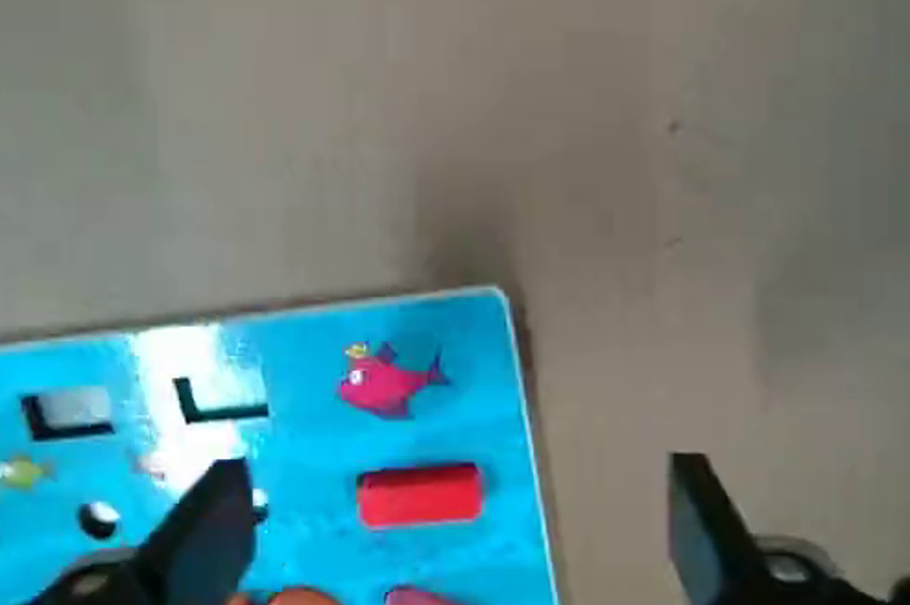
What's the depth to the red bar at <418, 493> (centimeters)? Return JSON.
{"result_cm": 18}
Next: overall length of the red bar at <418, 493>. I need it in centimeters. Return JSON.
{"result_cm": 3}
